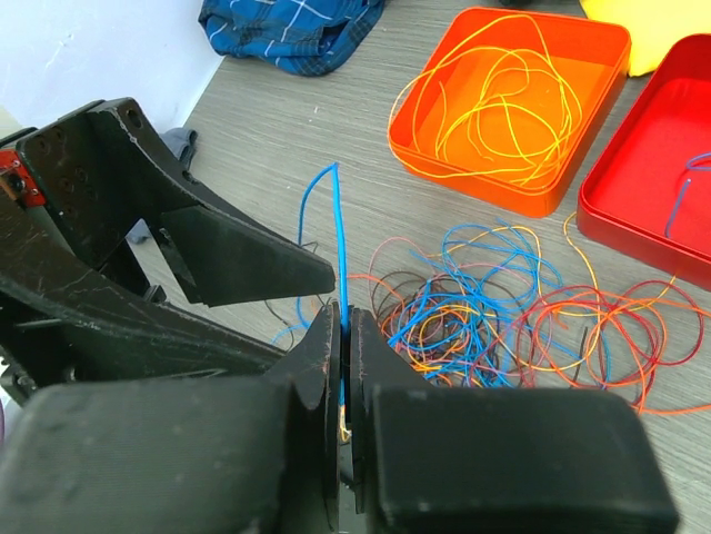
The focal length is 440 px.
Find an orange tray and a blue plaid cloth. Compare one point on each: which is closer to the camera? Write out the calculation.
Orange tray: pixel (589, 50), depth ≈ 44.0 cm
Blue plaid cloth: pixel (307, 38), depth ≈ 59.4 cm
Compare the depths: 44.0 < 59.4
Closer: orange tray
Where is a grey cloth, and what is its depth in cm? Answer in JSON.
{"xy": [179, 139], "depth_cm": 66.5}
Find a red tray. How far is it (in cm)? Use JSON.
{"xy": [630, 189], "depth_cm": 39.9}
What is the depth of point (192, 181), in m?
0.194
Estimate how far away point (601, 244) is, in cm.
39.8
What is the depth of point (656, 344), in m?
0.357
